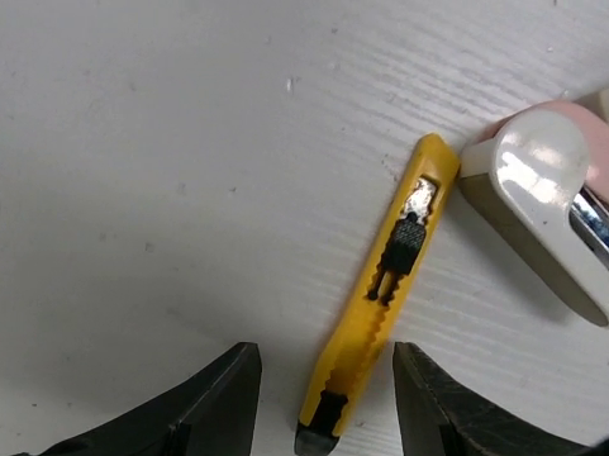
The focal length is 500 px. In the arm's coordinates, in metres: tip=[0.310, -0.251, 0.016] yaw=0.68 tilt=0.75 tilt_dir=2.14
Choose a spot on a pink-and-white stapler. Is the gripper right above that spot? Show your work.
Pink-and-white stapler: at (594, 215)
Spot straight below the gripper: (324, 350)
Error right in the image ≈ 0.072 m
Error up in the image ≈ 0.040 m
Image right, in the arm's axes = (cos(yaw), sin(yaw)) = (cos(0.68), sin(0.68)) = (0.778, 0.629)
Image up, in the arm's axes = (-sin(yaw), cos(yaw)) = (-0.629, 0.778)
Move = error right * image right + error up * image up = 0.072 * (0.778, 0.629) + 0.040 * (-0.629, 0.778) = (0.031, 0.076) m
Target = tip + move = (0.310, -0.251) + (0.031, 0.076) = (0.341, -0.175) m
Length of the move = sqrt(0.031^2 + 0.076^2) = 0.082 m
Lined up (within 0.02 m)? 0.082 >= 0.02, so no
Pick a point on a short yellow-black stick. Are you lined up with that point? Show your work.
Short yellow-black stick: at (379, 293)
Spot straight below the gripper: (324, 350)
Error right in the image ≈ 0.017 m
Error up in the image ≈ 0.017 m
Image right, in the arm's axes = (cos(yaw), sin(yaw)) = (cos(0.68), sin(0.68)) = (0.778, 0.629)
Image up, in the arm's axes = (-sin(yaw), cos(yaw)) = (-0.629, 0.778)
Move = error right * image right + error up * image up = 0.017 * (0.778, 0.629) + 0.017 * (-0.629, 0.778) = (0.003, 0.024) m
Target = tip + move = (0.310, -0.251) + (0.003, 0.024) = (0.313, -0.227) m
Length of the move = sqrt(0.003^2 + 0.024^2) = 0.024 m
Lined up (within 0.02 m)? 0.024 >= 0.02, so no
